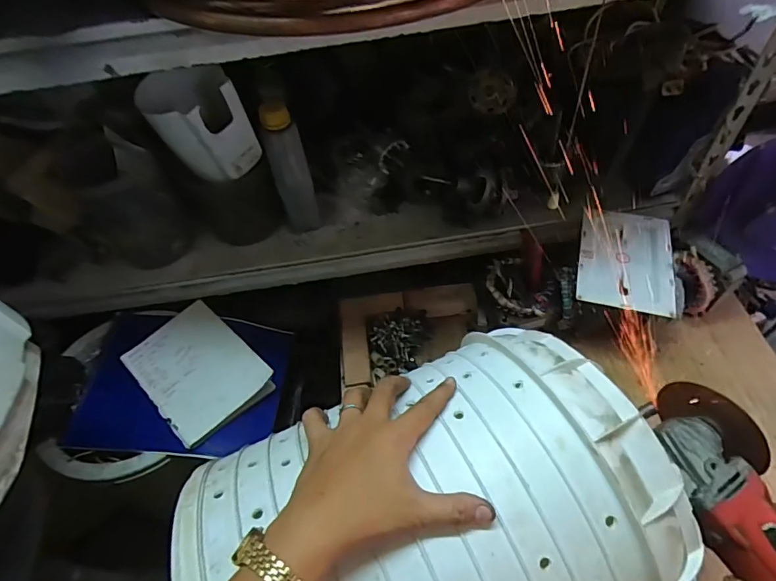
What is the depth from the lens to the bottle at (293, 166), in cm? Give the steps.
Edges: (270, 101), (307, 231)
True size across the view ≈ 21.3 cm
Size in the image = √((307 − 270)² + (231 − 101)²) = 135 px
Focal length ≈ 460 px
Depth = focal length × true size ÷ size in the image = 460 × 21.3 ÷ 135 = 72.6 cm
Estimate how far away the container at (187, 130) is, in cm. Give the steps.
Edges: (158, 71), (237, 179)
True size across the view ≈ 18.8 cm
Size in the image = √((237 − 158)² + (179 − 71)²) = 134 px
Depth = focal length × true size ÷ size in the image = 460 × 18.8 ÷ 134 = 64.5 cm
